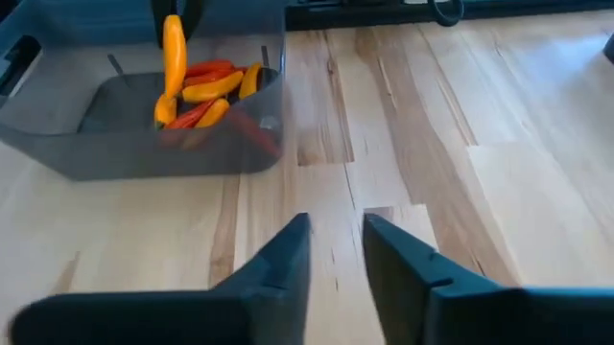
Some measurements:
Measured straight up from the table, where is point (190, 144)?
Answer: 1.6 inches
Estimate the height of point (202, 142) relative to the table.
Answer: 1.6 inches
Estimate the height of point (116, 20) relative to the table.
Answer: 2.0 inches
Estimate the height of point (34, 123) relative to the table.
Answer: 1.3 inches
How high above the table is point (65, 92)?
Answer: 1.0 inches
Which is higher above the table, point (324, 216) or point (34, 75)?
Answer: Point (34, 75)
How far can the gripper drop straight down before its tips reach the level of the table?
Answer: 3.7 inches
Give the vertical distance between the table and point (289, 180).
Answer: 0.0 inches
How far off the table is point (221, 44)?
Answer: 0.6 inches
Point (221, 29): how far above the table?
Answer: 1.3 inches
